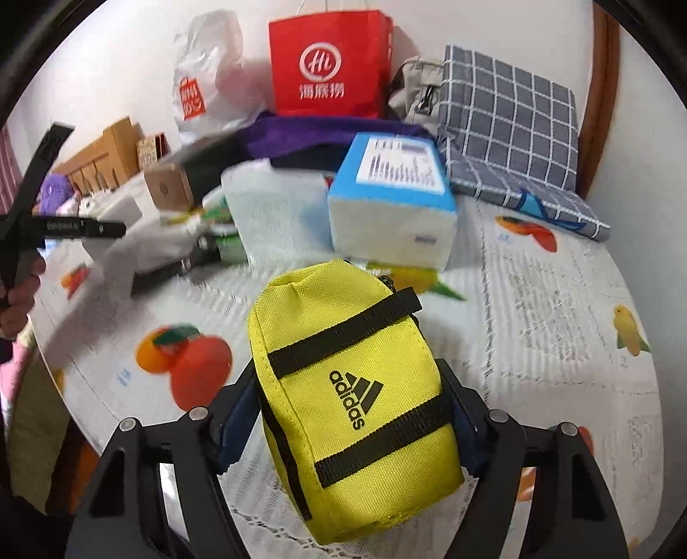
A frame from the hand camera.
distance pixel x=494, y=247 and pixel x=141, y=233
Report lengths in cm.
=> roughly 38.8 cm
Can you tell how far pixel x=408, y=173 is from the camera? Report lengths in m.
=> 0.183 m from the camera.
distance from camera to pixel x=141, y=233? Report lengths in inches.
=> 9.4 in from the camera.
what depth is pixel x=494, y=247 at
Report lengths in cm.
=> It's about 21.6 cm away.
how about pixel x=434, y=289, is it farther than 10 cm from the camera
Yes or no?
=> Yes
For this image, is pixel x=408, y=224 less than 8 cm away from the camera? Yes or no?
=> No
